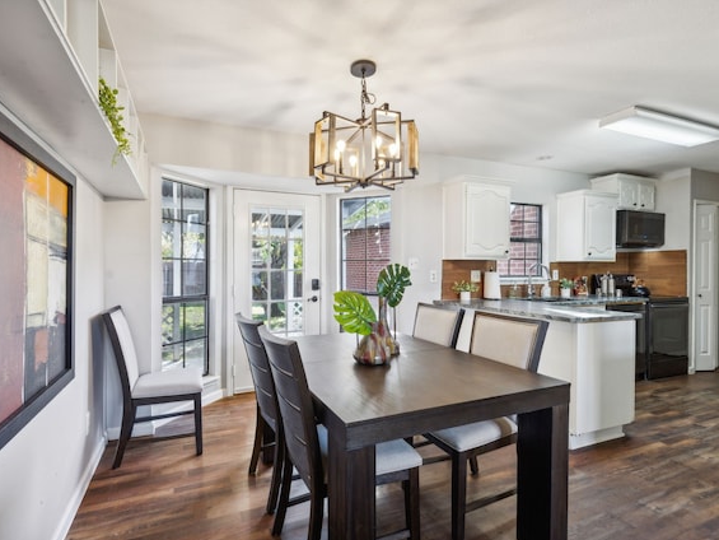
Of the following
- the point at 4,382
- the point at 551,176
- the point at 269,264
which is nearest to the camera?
the point at 4,382

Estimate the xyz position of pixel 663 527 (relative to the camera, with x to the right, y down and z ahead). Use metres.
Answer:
(1.44, 1.22, 1.92)

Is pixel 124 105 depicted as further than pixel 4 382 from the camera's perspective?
Yes

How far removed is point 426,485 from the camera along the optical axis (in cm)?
223

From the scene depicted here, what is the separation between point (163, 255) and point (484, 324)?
2496 mm

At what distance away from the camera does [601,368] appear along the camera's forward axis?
278 cm

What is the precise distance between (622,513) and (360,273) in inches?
110

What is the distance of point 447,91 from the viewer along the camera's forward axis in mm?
2656

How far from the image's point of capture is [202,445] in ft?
8.58

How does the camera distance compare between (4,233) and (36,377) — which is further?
(36,377)

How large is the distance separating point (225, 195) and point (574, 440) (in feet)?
11.2

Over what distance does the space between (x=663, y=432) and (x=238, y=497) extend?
3087mm

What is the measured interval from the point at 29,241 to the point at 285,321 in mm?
2730

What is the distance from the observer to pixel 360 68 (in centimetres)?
225

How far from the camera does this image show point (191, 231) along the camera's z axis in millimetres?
3403

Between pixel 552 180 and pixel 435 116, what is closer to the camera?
pixel 435 116

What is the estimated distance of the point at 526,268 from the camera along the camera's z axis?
486 centimetres

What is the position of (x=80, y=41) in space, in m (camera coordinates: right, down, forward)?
(-0.90, -0.73, 1.22)

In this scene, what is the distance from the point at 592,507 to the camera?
81.2 inches

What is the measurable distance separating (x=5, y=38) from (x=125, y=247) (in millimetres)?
2156

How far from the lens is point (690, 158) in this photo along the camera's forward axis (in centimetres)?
447

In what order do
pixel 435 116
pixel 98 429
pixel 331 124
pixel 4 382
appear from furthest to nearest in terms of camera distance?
1. pixel 435 116
2. pixel 98 429
3. pixel 331 124
4. pixel 4 382

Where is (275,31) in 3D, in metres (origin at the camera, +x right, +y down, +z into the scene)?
(-0.42, -1.19, 1.93)
